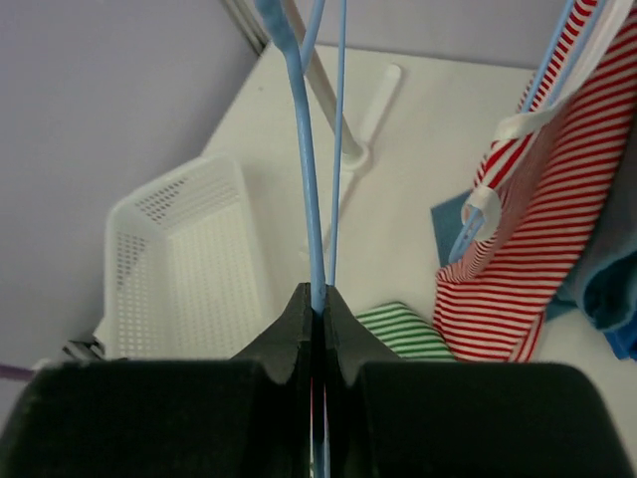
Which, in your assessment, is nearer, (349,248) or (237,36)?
(349,248)

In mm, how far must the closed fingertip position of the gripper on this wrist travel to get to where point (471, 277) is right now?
328

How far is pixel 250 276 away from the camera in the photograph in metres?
0.638

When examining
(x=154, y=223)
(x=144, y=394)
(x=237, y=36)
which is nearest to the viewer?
(x=144, y=394)

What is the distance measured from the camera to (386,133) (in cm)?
64.7

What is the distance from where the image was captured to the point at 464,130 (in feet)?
1.965

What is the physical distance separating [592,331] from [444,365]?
0.520 meters

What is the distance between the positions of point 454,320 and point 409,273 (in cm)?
9.3

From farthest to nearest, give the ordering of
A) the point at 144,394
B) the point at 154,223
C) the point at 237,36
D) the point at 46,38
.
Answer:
1. the point at 237,36
2. the point at 154,223
3. the point at 46,38
4. the point at 144,394

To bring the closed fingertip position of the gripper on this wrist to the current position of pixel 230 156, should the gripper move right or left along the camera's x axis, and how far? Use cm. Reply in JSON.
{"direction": "left", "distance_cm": 14.3}

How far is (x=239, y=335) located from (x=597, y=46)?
545 millimetres

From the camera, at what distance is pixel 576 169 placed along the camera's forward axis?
0.361 meters

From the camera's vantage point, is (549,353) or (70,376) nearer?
(70,376)

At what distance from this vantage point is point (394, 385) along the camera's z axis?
32 millimetres

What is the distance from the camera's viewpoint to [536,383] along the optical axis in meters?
0.032

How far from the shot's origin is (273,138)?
734 millimetres

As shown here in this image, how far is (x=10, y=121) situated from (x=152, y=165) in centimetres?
24.1

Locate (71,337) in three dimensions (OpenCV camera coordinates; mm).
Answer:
(-483, 180, 741)

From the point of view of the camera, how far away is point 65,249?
26.50 inches

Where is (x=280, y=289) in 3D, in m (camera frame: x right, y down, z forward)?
(-0.066, 0.072, 0.613)

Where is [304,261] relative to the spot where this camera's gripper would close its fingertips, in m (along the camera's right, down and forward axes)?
(-0.027, 0.009, 0.466)

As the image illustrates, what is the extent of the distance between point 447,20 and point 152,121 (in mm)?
540

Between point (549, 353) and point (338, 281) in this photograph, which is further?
point (338, 281)

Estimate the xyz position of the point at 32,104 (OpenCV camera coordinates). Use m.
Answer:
(-0.422, -0.202, 0.560)

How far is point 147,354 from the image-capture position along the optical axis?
0.598 meters

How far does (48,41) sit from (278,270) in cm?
46.7

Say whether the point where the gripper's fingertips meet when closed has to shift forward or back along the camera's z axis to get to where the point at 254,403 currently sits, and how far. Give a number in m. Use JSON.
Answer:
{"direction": "back", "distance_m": 0.114}
